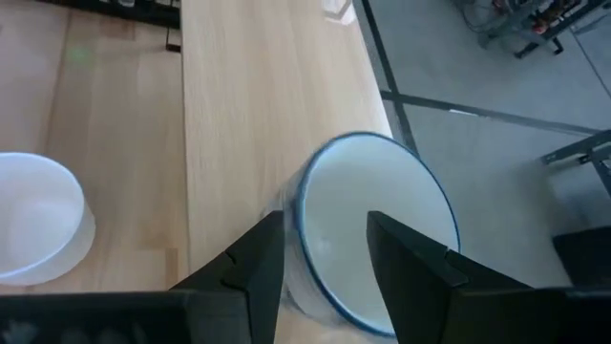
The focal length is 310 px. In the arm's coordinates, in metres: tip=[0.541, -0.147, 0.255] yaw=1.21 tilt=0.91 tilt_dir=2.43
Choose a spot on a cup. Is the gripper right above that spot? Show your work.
Cup: pixel (48, 224)
Going straight down, the gripper lands at: (212, 290)
Error right in the image: about -0.156 m
Error up in the image: about 0.049 m
Image right, in the arm's axes = (cos(yaw), sin(yaw)) = (cos(1.21), sin(1.21)) = (0.353, 0.936)
Image up, in the arm's axes = (-sin(yaw), cos(yaw)) = (-0.936, 0.353)
Move = error right * image right + error up * image up = -0.156 * (0.353, 0.936) + 0.049 * (-0.936, 0.353) = (-0.101, -0.129) m
Goal = tip + move = (0.541, -0.147) + (-0.101, -0.129) = (0.440, -0.276) m
Distance to move = sqrt((-0.101)^2 + (-0.129)^2) = 0.164 m
Lined up (within 0.02 m)? 0.164 >= 0.02, so no
